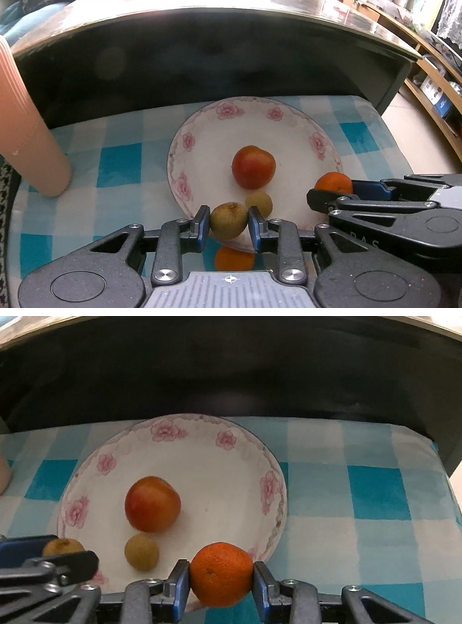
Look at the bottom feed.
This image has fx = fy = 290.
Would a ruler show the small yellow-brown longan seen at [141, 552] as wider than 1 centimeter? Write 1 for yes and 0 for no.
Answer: 1
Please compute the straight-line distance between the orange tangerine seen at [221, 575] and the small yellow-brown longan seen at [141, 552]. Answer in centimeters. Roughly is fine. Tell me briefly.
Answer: Around 9 centimeters, point to point.
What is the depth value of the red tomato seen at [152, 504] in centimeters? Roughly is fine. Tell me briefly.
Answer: Its depth is about 20 centimeters.
